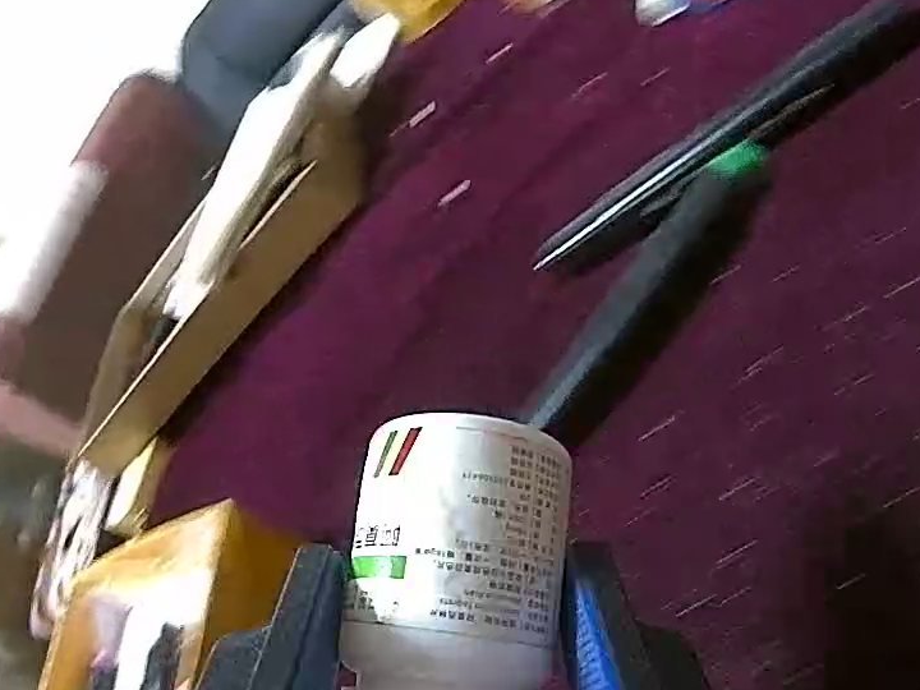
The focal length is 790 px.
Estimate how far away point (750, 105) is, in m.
0.200
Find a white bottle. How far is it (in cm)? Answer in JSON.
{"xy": [446, 638], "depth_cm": 9.8}
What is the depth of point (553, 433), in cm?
21.8
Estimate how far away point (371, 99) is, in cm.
52.1
